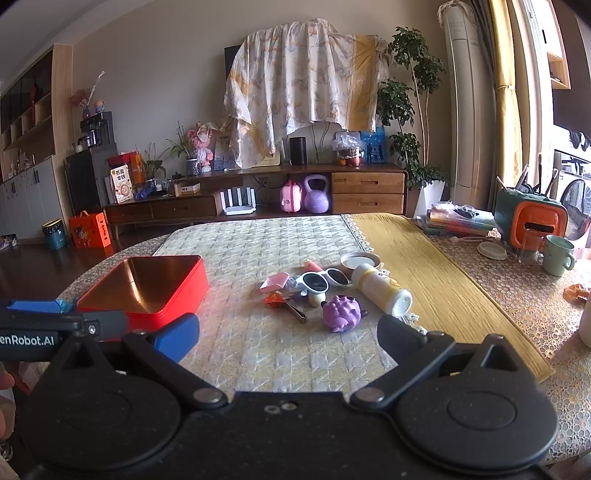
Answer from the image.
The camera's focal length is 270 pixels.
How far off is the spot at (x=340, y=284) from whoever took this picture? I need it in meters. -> 0.444 m.
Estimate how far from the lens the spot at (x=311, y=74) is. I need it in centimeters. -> 163.1 cm.
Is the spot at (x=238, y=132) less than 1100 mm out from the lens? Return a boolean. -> False
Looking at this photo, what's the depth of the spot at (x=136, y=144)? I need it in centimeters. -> 210.7 cm.
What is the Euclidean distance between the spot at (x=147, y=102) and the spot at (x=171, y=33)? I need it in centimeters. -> 67.0 cm.
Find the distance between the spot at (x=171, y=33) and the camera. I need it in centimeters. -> 163.2 cm.
